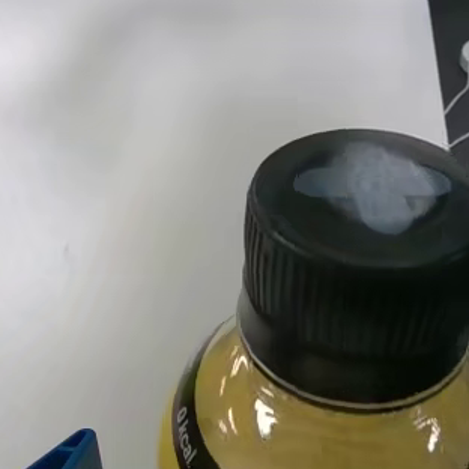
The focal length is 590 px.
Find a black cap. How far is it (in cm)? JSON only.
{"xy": [347, 265], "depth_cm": 6.4}
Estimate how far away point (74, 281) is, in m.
0.345
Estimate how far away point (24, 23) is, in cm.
61.6
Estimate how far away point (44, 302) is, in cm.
33.1
